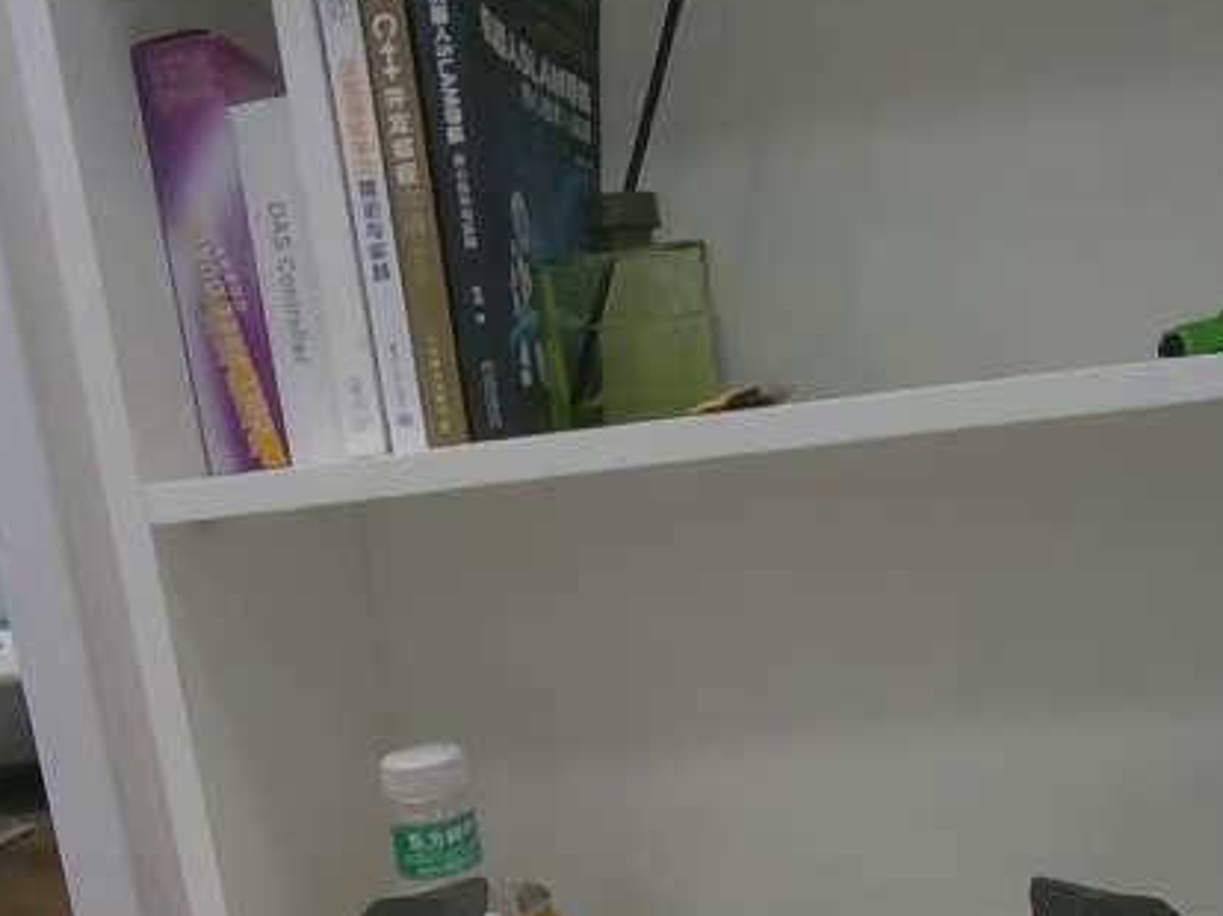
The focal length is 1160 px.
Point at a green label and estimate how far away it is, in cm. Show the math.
Pixel: (432, 852)
Edge pixels: (398, 857), (476, 841)
Apparent size = √((476 − 398)² + (857 − 841)²) = 80 px
Physical size ≈ 3.7 cm
Distance = focal length × physical size / apparent size = 1160 × 3.7 / 80 = 53.6 cm
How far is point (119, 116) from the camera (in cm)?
52.4
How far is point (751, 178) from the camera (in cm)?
69.4
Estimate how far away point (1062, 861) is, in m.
0.747
